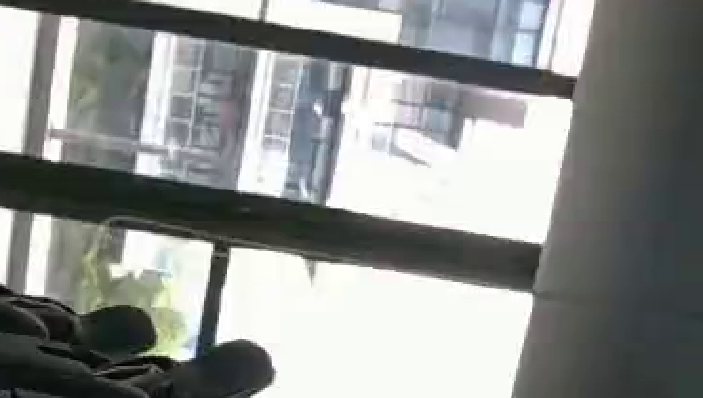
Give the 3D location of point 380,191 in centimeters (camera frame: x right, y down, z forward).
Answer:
(6.8, -2.3, 229.3)

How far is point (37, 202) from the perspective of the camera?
2.131m

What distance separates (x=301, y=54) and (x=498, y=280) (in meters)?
0.796

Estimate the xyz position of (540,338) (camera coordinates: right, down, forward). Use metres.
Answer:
(0.446, 0.335, 2.097)

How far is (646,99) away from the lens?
1998 mm

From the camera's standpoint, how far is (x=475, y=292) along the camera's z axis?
2287mm

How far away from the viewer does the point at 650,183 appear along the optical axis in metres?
2.034

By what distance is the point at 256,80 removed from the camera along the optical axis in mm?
2236

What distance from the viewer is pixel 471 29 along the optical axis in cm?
225.2

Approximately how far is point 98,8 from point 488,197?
3.855 ft

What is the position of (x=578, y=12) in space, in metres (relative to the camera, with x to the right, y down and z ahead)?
(0.583, -0.492, 2.243)

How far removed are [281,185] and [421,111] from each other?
1.417ft

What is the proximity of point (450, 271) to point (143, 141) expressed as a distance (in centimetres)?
90.2

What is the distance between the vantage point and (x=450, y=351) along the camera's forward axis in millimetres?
2306

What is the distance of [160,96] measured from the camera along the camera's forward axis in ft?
7.282

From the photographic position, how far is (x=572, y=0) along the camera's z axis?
224.0cm

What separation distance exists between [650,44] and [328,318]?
1.049m

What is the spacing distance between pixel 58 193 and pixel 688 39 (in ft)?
5.256
